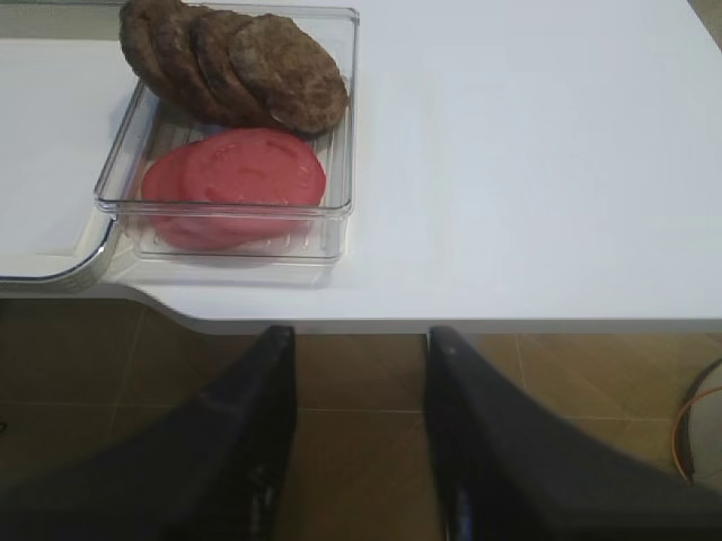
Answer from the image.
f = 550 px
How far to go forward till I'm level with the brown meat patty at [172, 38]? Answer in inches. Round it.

10

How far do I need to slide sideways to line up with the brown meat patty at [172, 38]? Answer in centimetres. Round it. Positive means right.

-11

